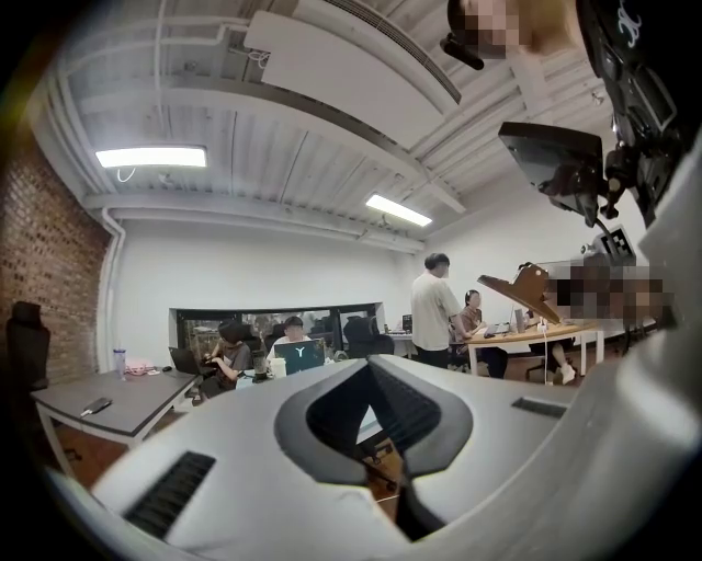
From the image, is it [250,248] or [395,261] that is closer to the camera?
[250,248]

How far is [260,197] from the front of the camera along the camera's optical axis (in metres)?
2.386

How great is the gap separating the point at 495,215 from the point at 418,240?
6.328 ft

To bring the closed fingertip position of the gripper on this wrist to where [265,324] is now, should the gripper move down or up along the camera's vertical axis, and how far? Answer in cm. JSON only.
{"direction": "down", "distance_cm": 72.5}

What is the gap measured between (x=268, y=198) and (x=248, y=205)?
0.351m

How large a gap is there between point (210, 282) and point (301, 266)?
1.574 meters

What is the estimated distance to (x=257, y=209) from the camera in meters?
2.332

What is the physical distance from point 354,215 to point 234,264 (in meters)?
2.383

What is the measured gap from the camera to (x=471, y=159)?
1.944m

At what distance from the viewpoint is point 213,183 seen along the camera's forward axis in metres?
1.853

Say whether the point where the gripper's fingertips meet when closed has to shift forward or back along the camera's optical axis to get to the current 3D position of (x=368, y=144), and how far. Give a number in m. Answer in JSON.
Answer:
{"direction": "forward", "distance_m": 1.421}

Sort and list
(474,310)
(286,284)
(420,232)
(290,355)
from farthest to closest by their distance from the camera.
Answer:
(420,232)
(286,284)
(474,310)
(290,355)

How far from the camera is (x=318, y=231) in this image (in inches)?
119.96

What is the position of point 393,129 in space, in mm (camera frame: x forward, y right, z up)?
(1543, 458, 1755)

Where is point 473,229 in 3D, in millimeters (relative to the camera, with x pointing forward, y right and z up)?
(2929, 2458, 1003)

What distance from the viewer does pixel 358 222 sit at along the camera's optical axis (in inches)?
132.30

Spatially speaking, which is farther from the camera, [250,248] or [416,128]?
[250,248]

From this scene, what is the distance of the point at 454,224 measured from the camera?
3304 mm

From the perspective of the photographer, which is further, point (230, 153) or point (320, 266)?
point (320, 266)

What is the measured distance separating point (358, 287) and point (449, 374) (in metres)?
3.463

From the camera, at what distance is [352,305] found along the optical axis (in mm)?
3389

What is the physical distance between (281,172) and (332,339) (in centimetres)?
291.6

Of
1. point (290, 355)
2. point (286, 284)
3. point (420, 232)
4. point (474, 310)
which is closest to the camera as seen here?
point (290, 355)

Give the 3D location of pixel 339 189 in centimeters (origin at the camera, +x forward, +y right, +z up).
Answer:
(248.6, -24.1, 144.3)

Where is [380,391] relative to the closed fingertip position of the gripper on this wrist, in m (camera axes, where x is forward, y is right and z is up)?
(-0.020, 0.008, -0.017)

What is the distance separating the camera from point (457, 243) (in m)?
3.261

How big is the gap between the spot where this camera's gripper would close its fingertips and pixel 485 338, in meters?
1.871
